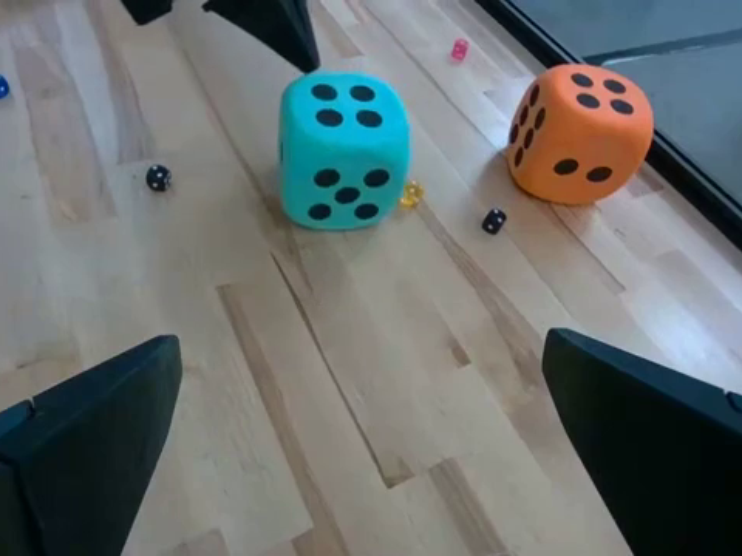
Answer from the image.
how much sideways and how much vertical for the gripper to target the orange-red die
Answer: right 16.9 centimeters and up 2.6 centimeters
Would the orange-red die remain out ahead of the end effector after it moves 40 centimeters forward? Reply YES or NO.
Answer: NO
